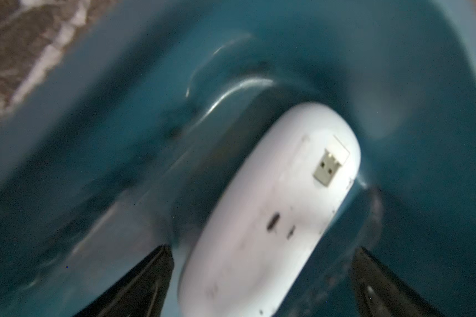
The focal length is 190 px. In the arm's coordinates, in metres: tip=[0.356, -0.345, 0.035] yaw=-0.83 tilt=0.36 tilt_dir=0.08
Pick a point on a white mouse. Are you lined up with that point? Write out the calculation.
White mouse: at (283, 196)
Spot straight below the gripper: (260, 255)
Gap right in the picture ≈ 0.008 m
Gap up in the picture ≈ 0.033 m
Picture right, in the arm's axes = (cos(yaw), sin(yaw)) = (cos(-0.83), sin(-0.83)) = (0.675, -0.738)
Picture up, in the arm's axes = (-sin(yaw), cos(yaw)) = (0.738, 0.675)
Move = gap right * picture right + gap up * picture up = 0.008 * (0.675, -0.738) + 0.033 * (0.738, 0.675) = (0.030, 0.016) m
New position = tip + move = (0.356, -0.345) + (0.030, 0.016) = (0.386, -0.329) m
Length of the move = sqrt(0.030^2 + 0.016^2) = 0.034 m
Lined up (within 0.02 m)? 0.034 >= 0.02, so no
